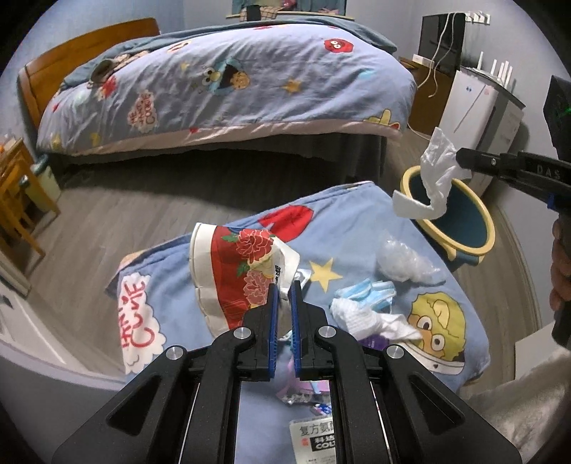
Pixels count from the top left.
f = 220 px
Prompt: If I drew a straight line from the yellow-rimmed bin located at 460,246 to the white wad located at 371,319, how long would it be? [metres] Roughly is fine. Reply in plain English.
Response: Approximately 0.25m.

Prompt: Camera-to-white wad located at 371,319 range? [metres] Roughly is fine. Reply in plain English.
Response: It's about 0.21m away.

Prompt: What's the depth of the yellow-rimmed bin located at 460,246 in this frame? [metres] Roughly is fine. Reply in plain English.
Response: 0.30m or so.

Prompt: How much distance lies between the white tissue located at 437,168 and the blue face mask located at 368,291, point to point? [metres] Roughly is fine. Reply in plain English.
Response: 0.17m or so.

